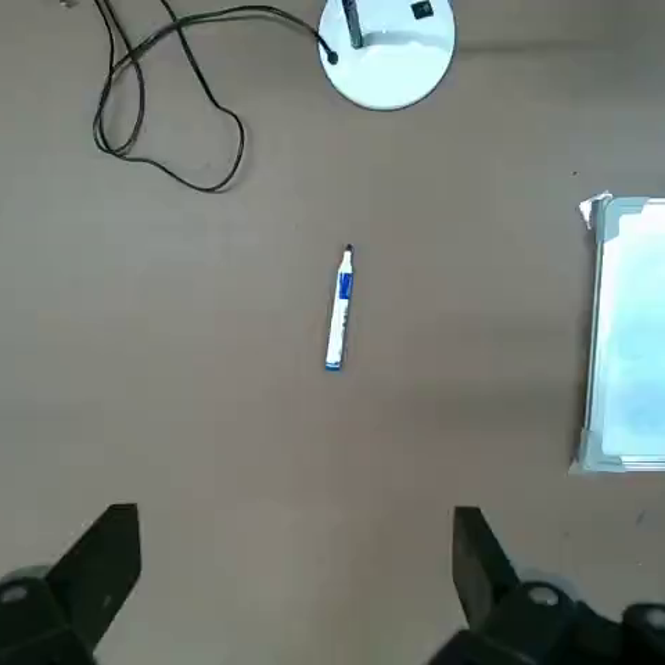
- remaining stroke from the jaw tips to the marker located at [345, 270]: 0.44 metres
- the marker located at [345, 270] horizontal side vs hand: right
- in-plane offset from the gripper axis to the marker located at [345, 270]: right: 0.02 metres, then up: 0.07 metres
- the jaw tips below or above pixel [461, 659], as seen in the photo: above
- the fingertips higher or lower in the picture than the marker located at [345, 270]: lower
